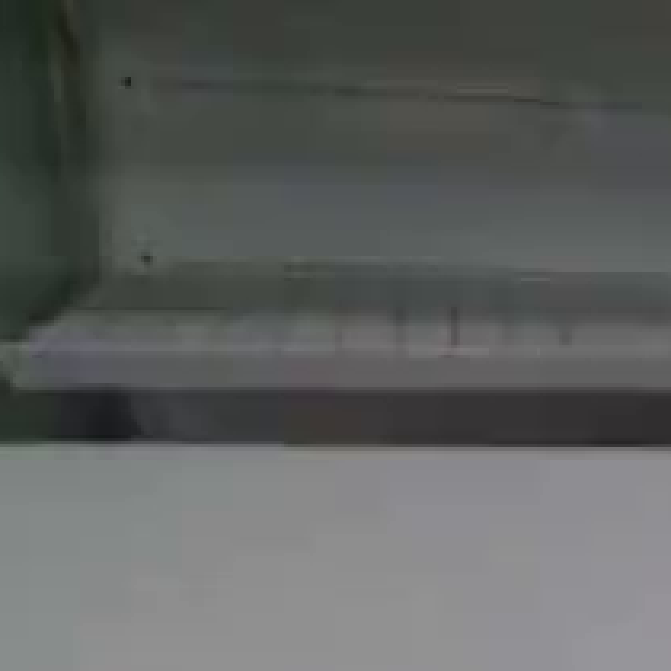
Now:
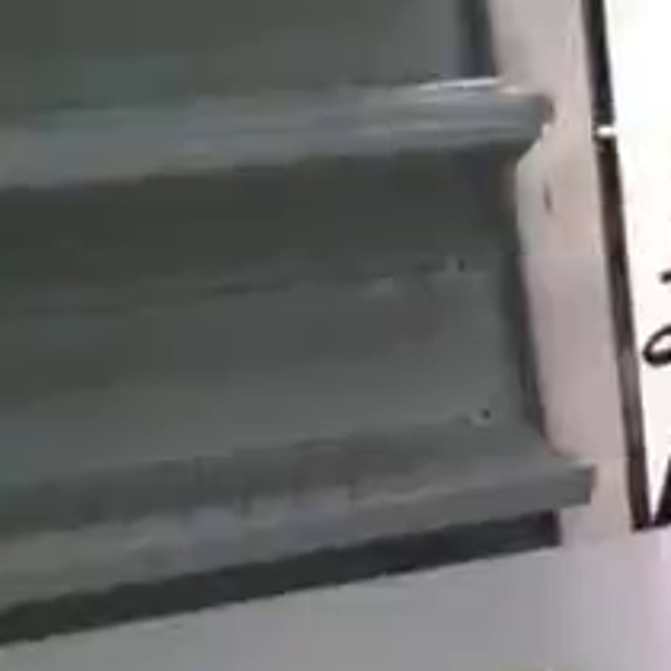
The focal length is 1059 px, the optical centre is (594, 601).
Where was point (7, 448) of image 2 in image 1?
[317, 225]
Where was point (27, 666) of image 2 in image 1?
[591, 475]
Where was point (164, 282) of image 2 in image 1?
[499, 83]
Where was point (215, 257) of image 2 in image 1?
[553, 65]
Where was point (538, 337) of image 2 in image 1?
out of view
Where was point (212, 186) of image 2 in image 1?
out of view
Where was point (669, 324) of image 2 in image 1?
out of view
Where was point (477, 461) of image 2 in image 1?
out of view
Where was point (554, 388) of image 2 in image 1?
out of view
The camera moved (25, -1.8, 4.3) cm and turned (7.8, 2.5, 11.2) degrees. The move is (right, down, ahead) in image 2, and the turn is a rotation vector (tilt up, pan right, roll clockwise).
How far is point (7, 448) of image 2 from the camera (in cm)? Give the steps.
In image 1: (317, 225)
Lens distortion: small
With the camera's turn undone = (317, 225) rotated by (-7.8, -2.5, -11.2) degrees = (225, 439)
Disparity in x = 225 - 7 = 218 px
Pixels from centre = 225 - 594 = -369 px
Depth = (focal length * move right - pixels from centre * move ahead) / disparity = (1059 * 25 - (-369) * 4.3) / 218 = (26475 - (-1586.7)) / 218 = 28061.7 / 218 = 128.7 cm
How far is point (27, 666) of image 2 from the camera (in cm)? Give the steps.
In image 1: (591, 475)
Lens distortion: small
With the camera's turn undone = (591, 475) rotated by (-7.8, -2.5, -11.2) degrees = (535, 626)
Disparity in x = 535 - 27 = 508 px
Pixels from centre = 535 - 594 = -59 px
Depth = (focal length * move right - pixels from centre * move ahead) / disparity = (1059 * 25 - (-59) * 4.3) / 508 = (26475 - (-253.7)) / 508 = 26728.7 / 508 = 52.6 cm
